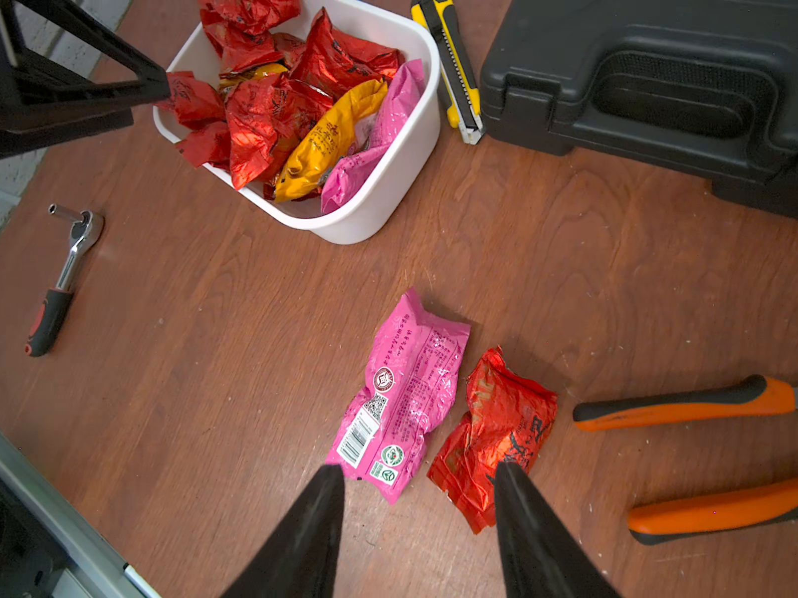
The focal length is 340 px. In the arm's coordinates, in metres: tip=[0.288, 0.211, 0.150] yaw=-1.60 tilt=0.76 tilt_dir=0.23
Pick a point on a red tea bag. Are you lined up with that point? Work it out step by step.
Red tea bag: at (504, 426)
Where the gripper would land if it went straight down: (466, 437)
Offset right in the picture: about 0.022 m
Offset up in the picture: about 0.006 m
Picture right, in the arm's axes = (cos(yaw), sin(yaw)) = (cos(-1.60), sin(-1.60)) = (-0.029, -1.000)
Picture up, in the arm's axes = (-sin(yaw), cos(yaw)) = (1.000, -0.029)
Move = offset right * picture right + offset up * picture up = 0.022 * (-0.029, -1.000) + 0.006 * (1.000, -0.029) = (0.005, -0.022) m
Target = tip + move = (0.288, 0.211) + (0.005, -0.022) = (0.293, 0.189) m
Distance to move = sqrt(0.005^2 + (-0.022)^2) = 0.023 m
Lined up (within 0.02 m)? 0.023 >= 0.02, so no
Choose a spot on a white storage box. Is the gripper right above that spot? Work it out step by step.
White storage box: at (355, 221)
Where the gripper would land if it went straight down: (466, 437)
Offset right in the picture: about -0.072 m
Offset up in the picture: about 0.130 m
Picture right, in the arm's axes = (cos(yaw), sin(yaw)) = (cos(-1.60), sin(-1.60)) = (-0.029, -1.000)
Picture up, in the arm's axes = (-sin(yaw), cos(yaw)) = (1.000, -0.029)
Move = offset right * picture right + offset up * picture up = -0.072 * (-0.029, -1.000) + 0.130 * (1.000, -0.029) = (0.132, 0.068) m
Target = tip + move = (0.288, 0.211) + (0.132, 0.068) = (0.420, 0.279) m
Distance to move = sqrt(0.132^2 + 0.068^2) = 0.148 m
Lined up (within 0.02 m)? 0.148 >= 0.02, so no
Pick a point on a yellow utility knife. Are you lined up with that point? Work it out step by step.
Yellow utility knife: at (455, 61)
Where the gripper would land if it went straight down: (466, 437)
Offset right in the picture: about -0.004 m
Offset up in the picture: about 0.277 m
Picture right, in the arm's axes = (cos(yaw), sin(yaw)) = (cos(-1.60), sin(-1.60)) = (-0.029, -1.000)
Picture up, in the arm's axes = (-sin(yaw), cos(yaw)) = (1.000, -0.029)
Move = offset right * picture right + offset up * picture up = -0.004 * (-0.029, -1.000) + 0.277 * (1.000, -0.029) = (0.277, -0.004) m
Target = tip + move = (0.288, 0.211) + (0.277, -0.004) = (0.565, 0.207) m
Distance to move = sqrt(0.277^2 + (-0.004)^2) = 0.277 m
Lined up (within 0.02 m)? 0.277 >= 0.02, so no
